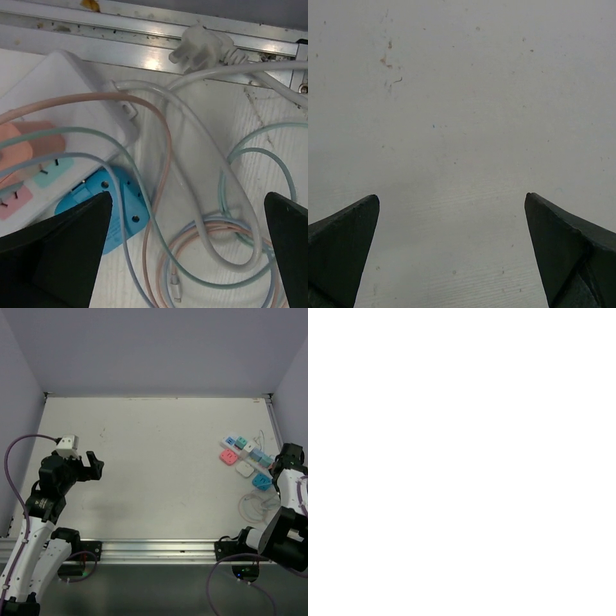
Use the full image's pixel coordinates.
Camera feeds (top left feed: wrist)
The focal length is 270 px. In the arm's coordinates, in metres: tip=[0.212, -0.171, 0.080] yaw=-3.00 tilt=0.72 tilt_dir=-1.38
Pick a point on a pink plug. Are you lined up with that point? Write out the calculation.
Pink plug: at (13, 155)
Where the gripper would land if lowered vertically: (192, 175)
Offset right in the picture ≈ -0.094 m
Offset up in the picture ≈ 0.026 m
Picture right, in the arm's axes = (cos(yaw), sin(yaw)) = (cos(-3.00), sin(-3.00)) = (-0.990, -0.141)
Picture up, in the arm's axes = (-sin(yaw), cos(yaw)) = (0.141, -0.990)
Move = offset right · picture right + offset up · picture up = -0.094 · (-0.990, -0.141) + 0.026 · (0.141, -0.990) = (0.097, -0.012) m
New position = tip + move = (0.212, -0.171) + (0.097, -0.012) = (0.309, -0.183) m
Distance to move = √(0.097² + (-0.012)²) = 0.098 m
Lined up (within 0.02 m)? 0.098 ≥ 0.02, so no
